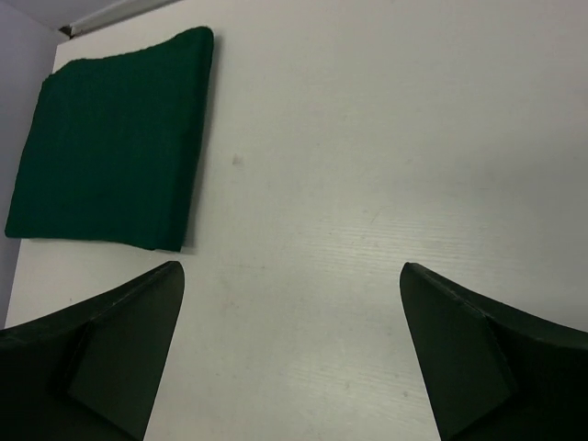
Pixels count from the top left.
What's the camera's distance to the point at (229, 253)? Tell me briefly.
Roughly 42.1 centimeters.
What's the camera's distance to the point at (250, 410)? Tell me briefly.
Roughly 37.6 centimeters.
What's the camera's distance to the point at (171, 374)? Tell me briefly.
Roughly 43.5 centimeters.
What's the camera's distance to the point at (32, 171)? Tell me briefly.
Roughly 59.9 centimeters.
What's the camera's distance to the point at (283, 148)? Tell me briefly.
Roughly 40.7 centimeters.
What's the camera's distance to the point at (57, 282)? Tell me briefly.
Roughly 58.5 centimeters.
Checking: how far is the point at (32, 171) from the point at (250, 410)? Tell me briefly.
Estimated: 53.0 centimeters.
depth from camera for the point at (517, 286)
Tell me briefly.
27.9 centimeters from the camera.
